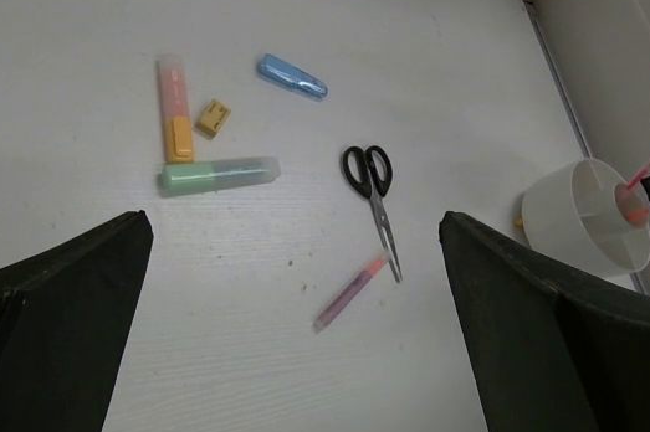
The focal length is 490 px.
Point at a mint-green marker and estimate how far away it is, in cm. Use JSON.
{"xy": [182, 179], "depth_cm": 43.0}
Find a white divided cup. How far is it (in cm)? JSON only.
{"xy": [574, 222], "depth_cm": 56.5}
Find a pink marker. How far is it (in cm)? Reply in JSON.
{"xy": [348, 294], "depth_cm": 47.7}
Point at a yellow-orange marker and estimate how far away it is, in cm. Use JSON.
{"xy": [177, 123], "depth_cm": 45.2}
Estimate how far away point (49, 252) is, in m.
0.108
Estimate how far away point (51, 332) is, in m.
0.095
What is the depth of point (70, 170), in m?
0.403
